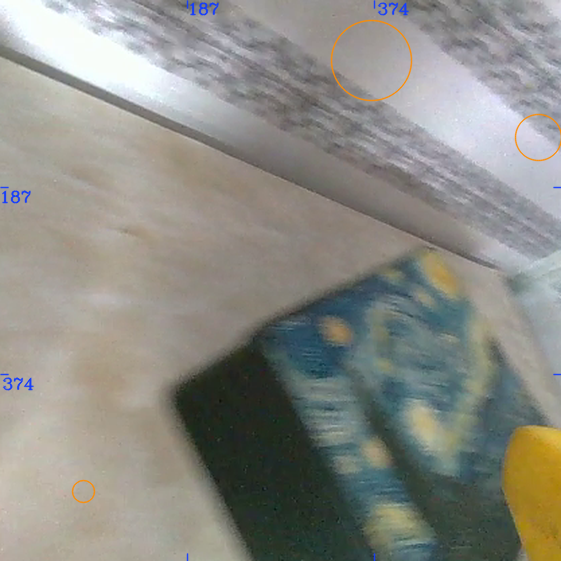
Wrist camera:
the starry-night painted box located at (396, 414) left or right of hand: right
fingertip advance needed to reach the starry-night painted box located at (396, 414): 15 cm
